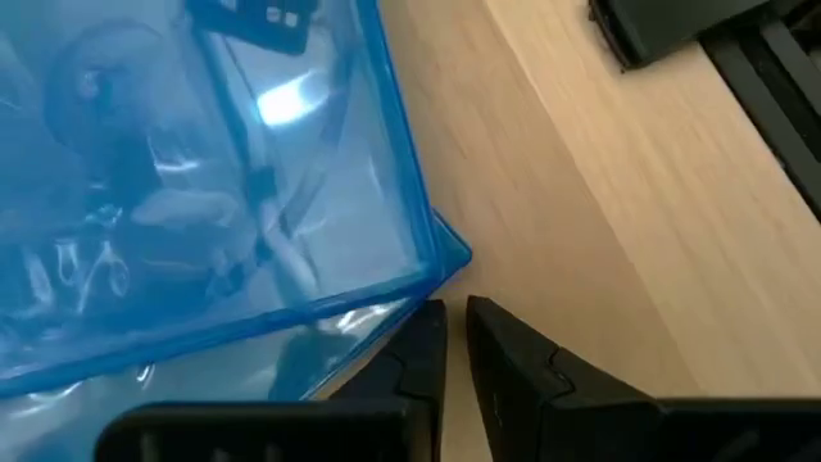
- How far is the blue case near 214,209 from the tool's pointing line, up or down, in the wrist camera image, in centimeters?
- up by 2.4 centimeters
- How far left or right of the fingertips is the blue case near 214,209, in centimeters?
- left by 6.3 centimeters
- Tell me the along-axis distance from the gripper's tips to the blue case near 214,209. [centimeters]
- about 1.0 centimeters
